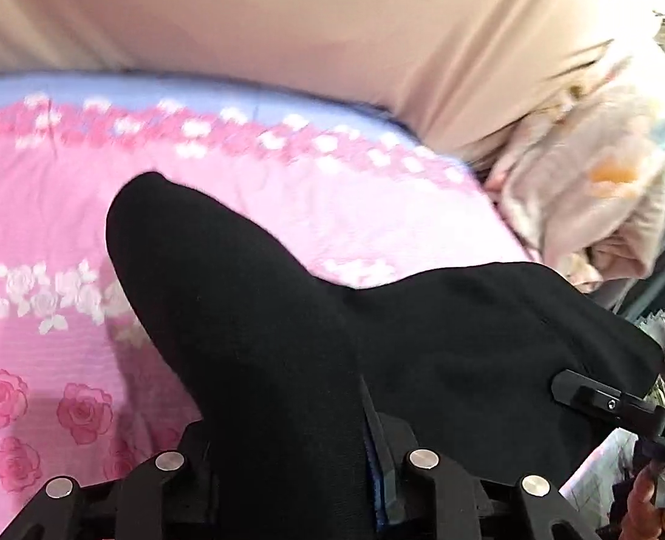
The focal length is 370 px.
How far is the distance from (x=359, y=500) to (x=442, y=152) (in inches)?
29.60

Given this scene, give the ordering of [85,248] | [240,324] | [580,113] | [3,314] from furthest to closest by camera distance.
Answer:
[580,113], [85,248], [3,314], [240,324]

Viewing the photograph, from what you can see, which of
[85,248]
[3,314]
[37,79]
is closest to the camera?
[3,314]

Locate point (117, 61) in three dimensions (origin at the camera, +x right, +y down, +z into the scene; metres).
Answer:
(-0.291, -0.300, 0.404)

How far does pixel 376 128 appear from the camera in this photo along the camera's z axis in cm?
65.4

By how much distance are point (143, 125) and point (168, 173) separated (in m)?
0.100

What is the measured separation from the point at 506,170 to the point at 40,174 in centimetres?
76.0

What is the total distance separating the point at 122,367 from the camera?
195 millimetres

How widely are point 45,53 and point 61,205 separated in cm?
30.8

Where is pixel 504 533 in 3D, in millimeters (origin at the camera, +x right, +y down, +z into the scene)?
(42, 59, 64)

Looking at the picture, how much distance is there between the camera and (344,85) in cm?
56.5

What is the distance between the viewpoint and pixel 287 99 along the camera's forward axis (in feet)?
1.858

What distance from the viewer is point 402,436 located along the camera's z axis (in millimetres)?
93

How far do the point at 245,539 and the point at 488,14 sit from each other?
68.0 cm

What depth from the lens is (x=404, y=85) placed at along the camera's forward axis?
59.2 centimetres

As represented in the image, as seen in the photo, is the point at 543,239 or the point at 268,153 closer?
the point at 268,153

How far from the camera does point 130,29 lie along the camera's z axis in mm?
355

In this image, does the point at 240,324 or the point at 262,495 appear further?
the point at 240,324

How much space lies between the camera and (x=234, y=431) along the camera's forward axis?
0.083m

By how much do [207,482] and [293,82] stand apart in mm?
578

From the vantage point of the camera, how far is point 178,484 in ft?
0.225

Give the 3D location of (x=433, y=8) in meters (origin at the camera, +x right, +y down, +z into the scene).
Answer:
(0.157, -0.387, 0.444)

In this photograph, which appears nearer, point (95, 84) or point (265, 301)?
point (265, 301)
